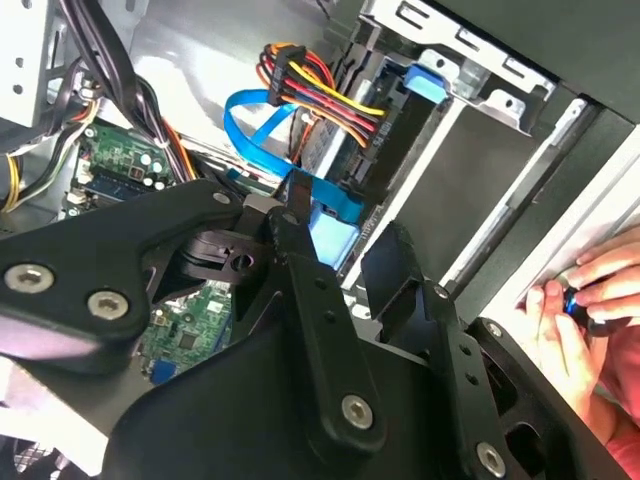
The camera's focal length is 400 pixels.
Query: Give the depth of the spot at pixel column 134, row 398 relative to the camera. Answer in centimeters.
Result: 6.6 cm
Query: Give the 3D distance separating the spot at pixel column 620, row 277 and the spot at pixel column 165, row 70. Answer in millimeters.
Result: 440 mm
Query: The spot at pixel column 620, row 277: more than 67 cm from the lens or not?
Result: no
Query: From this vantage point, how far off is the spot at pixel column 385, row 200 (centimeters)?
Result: 19.4 cm
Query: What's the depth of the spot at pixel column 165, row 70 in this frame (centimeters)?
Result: 29.7 cm
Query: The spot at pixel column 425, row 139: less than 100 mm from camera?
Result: no
